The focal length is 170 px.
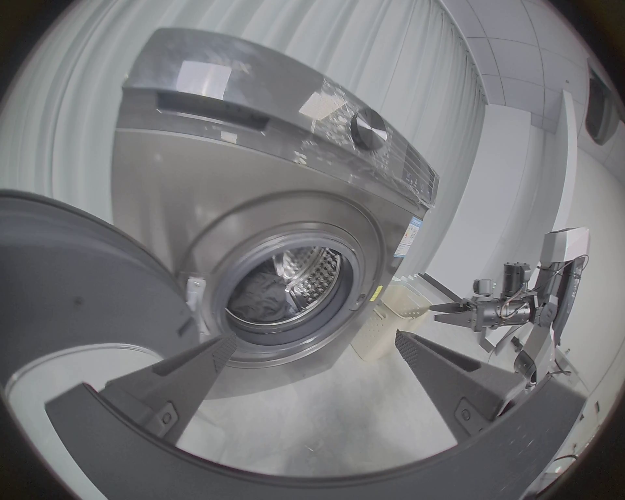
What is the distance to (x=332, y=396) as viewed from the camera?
0.547 meters

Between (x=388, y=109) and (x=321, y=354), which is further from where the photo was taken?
(x=388, y=109)

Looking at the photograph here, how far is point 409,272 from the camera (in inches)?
75.35

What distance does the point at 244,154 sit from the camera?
0.159 metres

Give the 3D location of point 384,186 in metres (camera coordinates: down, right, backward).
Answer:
(-0.108, 0.124, -0.263)

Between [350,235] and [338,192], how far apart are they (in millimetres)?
95

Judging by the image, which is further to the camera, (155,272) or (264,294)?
(264,294)

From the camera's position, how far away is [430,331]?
3.684 ft

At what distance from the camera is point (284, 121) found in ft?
0.496

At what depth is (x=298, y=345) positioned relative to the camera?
0.417 m

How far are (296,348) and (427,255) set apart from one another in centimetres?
220.4

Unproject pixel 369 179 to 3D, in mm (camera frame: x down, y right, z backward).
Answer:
(-109, 90, -243)

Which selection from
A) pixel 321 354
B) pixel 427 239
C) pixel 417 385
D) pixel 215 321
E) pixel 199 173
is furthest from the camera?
pixel 427 239

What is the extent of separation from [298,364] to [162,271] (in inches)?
19.55

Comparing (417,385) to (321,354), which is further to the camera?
(417,385)

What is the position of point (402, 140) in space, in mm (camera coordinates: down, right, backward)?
(-194, 162, -244)

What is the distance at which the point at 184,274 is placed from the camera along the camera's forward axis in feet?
0.646

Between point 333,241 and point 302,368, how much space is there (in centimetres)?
48.2

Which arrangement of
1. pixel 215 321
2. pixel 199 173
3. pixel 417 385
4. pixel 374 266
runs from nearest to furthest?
pixel 199 173 < pixel 215 321 < pixel 374 266 < pixel 417 385

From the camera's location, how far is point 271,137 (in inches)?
6.30

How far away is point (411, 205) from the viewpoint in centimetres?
33.0

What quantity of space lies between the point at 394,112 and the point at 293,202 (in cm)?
104.6

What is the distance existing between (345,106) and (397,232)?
27.9 cm
